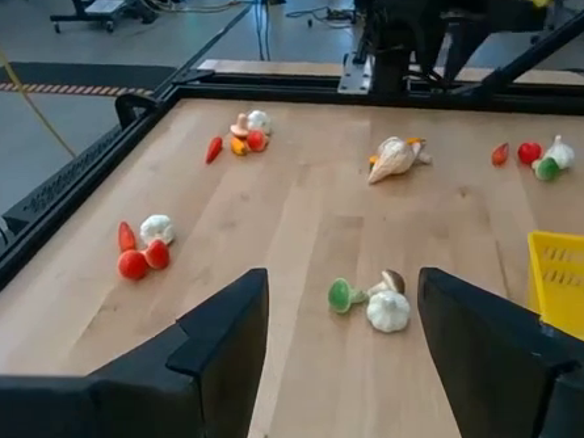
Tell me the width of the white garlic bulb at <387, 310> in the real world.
0.036 m.
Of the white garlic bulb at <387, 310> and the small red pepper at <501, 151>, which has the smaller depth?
The white garlic bulb.
